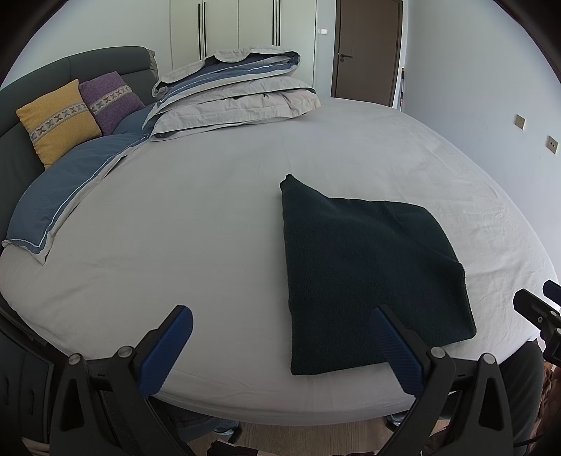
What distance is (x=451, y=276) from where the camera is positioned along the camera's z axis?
0.25 meters

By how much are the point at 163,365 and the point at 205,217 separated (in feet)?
1.03

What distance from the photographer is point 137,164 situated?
0.56 metres

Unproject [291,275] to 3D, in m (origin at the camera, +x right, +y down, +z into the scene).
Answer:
(0.015, 0.046, 0.269)

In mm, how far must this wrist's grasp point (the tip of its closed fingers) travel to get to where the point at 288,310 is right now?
123

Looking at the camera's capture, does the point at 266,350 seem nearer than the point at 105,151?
Yes

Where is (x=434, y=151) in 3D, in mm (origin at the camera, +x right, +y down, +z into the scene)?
(628, -358, 643)

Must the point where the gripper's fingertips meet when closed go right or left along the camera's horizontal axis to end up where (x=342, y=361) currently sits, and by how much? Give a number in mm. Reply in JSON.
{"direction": "right", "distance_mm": 65}

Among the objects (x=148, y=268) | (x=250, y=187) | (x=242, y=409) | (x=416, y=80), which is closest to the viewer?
(x=242, y=409)

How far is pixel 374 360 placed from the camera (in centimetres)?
18.5

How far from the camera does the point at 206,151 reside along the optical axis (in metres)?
0.57

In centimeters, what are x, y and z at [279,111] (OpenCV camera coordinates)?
(0.0, -49.0, 71.4)

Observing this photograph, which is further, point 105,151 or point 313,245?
point 105,151

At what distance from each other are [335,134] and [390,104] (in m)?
2.57

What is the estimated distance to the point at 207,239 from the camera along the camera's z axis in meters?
0.32

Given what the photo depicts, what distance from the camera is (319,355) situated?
0.20m

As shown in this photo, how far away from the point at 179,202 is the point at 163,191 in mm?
78

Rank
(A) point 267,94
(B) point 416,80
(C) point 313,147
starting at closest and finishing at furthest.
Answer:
(C) point 313,147 < (A) point 267,94 < (B) point 416,80

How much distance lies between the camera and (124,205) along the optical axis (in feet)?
1.32

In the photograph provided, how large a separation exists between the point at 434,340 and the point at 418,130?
1.09m

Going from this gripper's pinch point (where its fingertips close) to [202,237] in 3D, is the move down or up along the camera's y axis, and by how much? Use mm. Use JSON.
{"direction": "up", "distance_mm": 38}

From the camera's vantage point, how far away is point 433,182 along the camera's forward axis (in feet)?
1.53

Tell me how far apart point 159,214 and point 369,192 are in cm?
42.8

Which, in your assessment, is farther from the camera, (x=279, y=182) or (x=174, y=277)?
(x=279, y=182)

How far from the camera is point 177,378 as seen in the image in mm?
180

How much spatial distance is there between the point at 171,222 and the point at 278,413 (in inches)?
13.35

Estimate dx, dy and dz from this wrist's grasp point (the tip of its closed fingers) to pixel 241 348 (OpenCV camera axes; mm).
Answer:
(-41, 83, 79)
